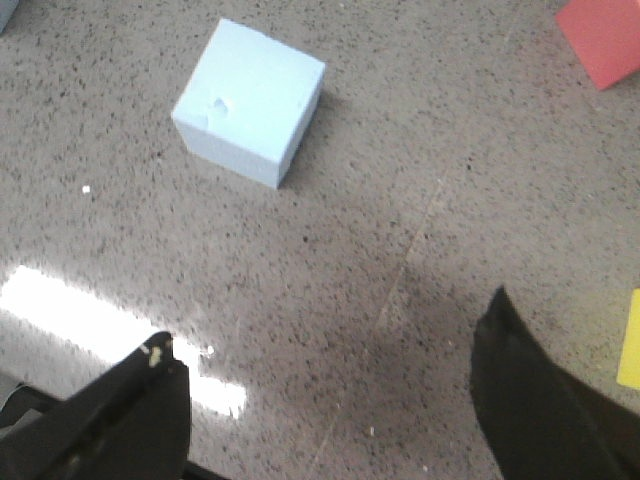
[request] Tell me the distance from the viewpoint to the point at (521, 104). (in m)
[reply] 0.333 metres
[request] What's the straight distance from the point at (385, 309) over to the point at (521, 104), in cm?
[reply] 16.7 centimetres
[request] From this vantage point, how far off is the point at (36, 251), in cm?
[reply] 28.4 centimetres
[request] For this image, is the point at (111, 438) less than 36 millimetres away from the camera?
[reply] no
